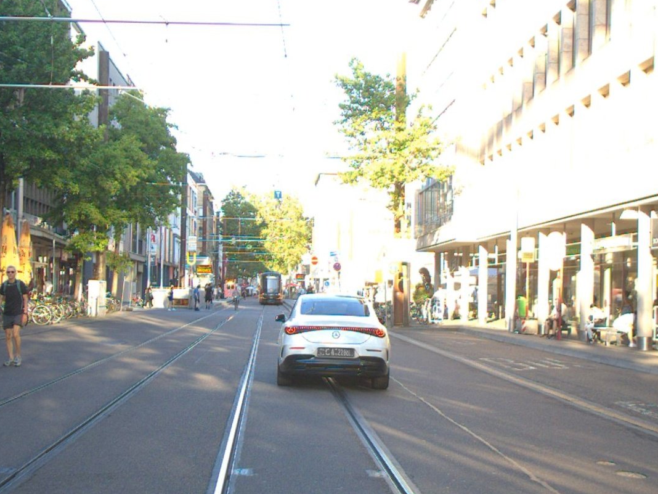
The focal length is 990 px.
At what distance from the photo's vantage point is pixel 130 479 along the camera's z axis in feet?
25.9

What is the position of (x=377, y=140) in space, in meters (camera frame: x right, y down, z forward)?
(2.17, -4.49, 44.62)

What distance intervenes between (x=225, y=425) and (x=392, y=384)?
19.6 feet

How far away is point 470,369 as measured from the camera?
21.4 m

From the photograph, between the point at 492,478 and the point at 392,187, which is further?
the point at 392,187

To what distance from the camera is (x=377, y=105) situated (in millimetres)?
45887

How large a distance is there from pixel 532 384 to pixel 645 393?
236 cm

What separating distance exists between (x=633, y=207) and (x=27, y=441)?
2251 centimetres

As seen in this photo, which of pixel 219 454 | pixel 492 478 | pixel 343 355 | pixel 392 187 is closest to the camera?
pixel 492 478

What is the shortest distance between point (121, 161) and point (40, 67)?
1352 centimetres

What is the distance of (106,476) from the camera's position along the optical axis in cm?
800

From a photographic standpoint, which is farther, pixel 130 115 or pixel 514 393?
pixel 130 115

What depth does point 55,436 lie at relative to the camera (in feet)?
33.4

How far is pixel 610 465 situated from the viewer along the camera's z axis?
9.42m

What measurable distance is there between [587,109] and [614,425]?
2198cm

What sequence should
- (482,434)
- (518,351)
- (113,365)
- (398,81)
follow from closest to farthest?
(482,434) → (113,365) → (518,351) → (398,81)

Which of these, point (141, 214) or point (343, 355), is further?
point (141, 214)

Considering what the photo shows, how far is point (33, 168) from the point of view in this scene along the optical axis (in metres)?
31.7

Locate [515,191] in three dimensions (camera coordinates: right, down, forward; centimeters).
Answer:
(737, -209, 3971)

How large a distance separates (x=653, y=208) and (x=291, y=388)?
15.5 metres

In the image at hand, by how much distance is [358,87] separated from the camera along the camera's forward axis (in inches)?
1803

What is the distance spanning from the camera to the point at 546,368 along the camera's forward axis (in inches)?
858

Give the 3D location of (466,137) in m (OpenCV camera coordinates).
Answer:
(6.65, -5.02, 48.53)
